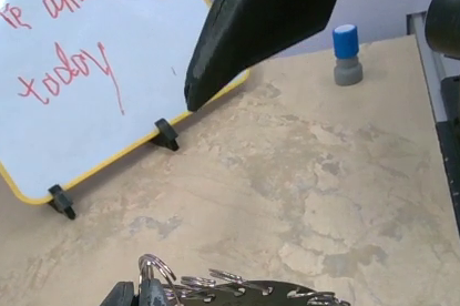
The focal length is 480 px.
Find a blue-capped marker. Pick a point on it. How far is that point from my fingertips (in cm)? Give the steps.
Where the fingertips would meet: at (139, 292), depth ~ 14.8 cm
Blue-capped marker: at (348, 71), depth ~ 55.9 cm
Ahead = object depth - fingertip depth = 55.9 - 14.8 = 41.1 cm
Right of the fingertips ~ 22.5 cm
Down from the fingertips ~ -19.0 cm
Distance = sqrt(ahead**2 + right**2 + down**2) = sqrt(41.1**2 + 22.5**2 + (-19.0)**2) = 50.6 cm
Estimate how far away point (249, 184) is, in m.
0.48
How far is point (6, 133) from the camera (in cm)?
52.2
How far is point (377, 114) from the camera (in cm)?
50.3
